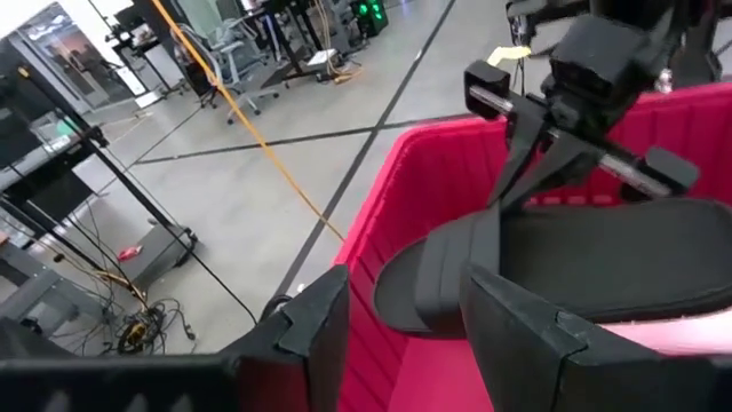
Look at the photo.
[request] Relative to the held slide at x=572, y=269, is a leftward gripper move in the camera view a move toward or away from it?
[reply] away from
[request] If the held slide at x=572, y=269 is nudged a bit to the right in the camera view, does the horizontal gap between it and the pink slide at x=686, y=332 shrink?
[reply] yes
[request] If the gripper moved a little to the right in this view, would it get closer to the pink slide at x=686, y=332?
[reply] yes
